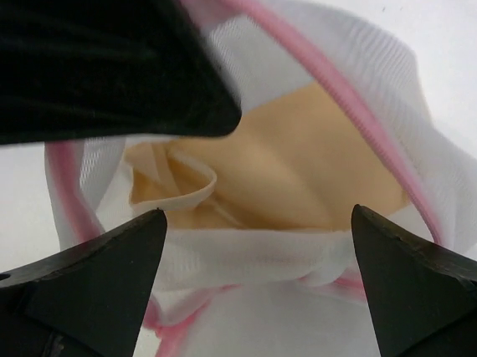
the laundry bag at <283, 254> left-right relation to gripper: Right.
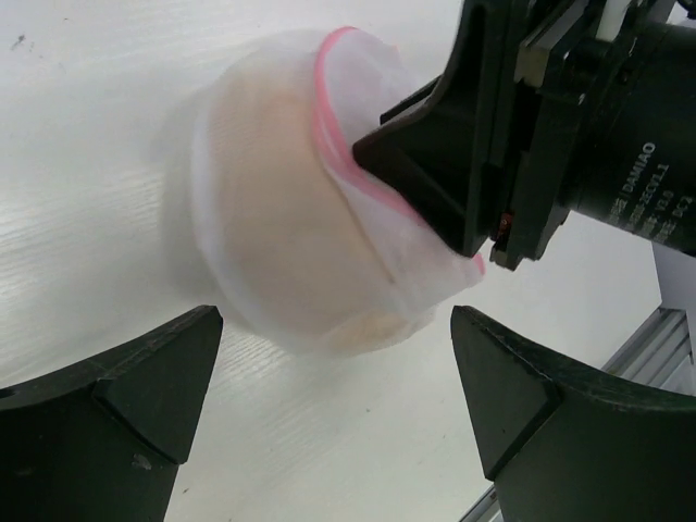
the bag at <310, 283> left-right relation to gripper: Left.
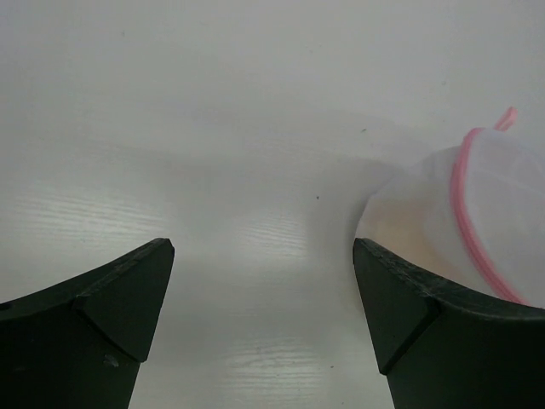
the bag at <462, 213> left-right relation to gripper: Right.
